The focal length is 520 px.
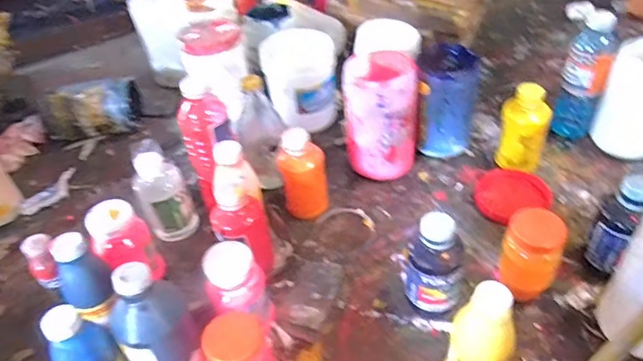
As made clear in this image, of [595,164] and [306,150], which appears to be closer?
[306,150]

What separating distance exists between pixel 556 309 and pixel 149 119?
0.727 meters

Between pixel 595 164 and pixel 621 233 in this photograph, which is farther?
pixel 595 164

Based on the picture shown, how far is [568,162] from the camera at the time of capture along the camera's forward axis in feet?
2.512

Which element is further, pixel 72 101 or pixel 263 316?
pixel 72 101

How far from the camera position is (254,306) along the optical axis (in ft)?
1.829

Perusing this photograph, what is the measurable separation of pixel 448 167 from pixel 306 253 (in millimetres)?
260

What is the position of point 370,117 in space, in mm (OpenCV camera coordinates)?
(66, -85, 698)

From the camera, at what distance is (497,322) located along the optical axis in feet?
1.500

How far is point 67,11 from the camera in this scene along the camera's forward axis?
5.387ft

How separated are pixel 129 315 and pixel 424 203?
1.371 ft

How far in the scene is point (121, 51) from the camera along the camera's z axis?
1.210 meters

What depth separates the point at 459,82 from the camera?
27.91 inches

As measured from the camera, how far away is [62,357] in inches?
18.81

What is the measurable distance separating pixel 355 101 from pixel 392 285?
0.247 meters

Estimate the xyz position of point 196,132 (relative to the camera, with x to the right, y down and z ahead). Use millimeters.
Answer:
(-155, -60, 640)

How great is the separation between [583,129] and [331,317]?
49.0 centimetres

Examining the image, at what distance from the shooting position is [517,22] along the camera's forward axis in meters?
1.092

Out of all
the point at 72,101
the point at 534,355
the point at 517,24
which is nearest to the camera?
the point at 534,355

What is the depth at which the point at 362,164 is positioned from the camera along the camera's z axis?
30.09 inches

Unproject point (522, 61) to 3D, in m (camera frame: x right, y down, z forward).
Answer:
(0.381, -0.226, 0.977)

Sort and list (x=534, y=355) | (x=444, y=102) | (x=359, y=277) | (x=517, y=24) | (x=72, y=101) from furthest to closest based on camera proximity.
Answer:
(x=517, y=24)
(x=72, y=101)
(x=444, y=102)
(x=359, y=277)
(x=534, y=355)

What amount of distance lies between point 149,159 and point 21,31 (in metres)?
1.252
